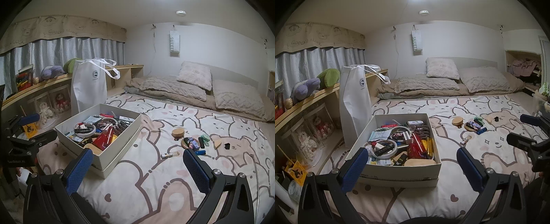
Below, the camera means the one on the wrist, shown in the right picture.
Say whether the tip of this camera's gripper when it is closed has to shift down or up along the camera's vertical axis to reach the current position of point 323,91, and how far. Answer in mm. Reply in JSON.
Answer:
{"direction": "up", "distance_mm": 160}

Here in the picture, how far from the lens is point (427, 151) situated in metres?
0.320

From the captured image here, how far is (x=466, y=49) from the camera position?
108.5 centimetres

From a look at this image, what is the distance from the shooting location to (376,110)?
82.5 centimetres

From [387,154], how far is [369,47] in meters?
1.527

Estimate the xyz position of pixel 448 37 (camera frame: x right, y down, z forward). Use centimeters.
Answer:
(50.3, -107.3, 104.7)

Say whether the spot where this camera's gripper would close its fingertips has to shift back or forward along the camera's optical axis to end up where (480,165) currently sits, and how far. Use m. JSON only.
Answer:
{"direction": "back", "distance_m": 0.062}

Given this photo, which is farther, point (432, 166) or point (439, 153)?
point (439, 153)

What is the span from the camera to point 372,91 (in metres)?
1.146

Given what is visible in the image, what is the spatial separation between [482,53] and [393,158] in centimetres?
171.4

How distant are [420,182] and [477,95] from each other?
1.048 meters

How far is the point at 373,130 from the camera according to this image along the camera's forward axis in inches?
18.76

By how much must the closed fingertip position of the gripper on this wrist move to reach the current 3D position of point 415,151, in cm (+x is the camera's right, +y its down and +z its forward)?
(1.4, 6.6, 18.3)

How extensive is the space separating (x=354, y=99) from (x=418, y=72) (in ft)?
3.728

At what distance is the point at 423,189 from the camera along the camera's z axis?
269 mm

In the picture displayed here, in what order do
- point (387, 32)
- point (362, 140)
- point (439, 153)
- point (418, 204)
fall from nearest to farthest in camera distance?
point (418, 204), point (362, 140), point (439, 153), point (387, 32)

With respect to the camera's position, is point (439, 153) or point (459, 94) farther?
point (459, 94)

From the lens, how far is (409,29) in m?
1.035

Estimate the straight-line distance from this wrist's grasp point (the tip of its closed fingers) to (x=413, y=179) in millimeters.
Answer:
180

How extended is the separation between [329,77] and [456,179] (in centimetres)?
69.5

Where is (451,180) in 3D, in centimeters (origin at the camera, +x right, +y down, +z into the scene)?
(12.9, 20.3, 28.1)

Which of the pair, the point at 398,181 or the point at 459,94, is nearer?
the point at 398,181

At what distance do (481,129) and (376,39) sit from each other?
160.2 centimetres

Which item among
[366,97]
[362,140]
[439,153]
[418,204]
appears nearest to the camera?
[418,204]

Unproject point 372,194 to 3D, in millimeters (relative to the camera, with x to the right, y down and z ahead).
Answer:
(-123, 240, 251)

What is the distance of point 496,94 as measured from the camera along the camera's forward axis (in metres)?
0.886

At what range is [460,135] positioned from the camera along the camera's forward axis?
1.575ft
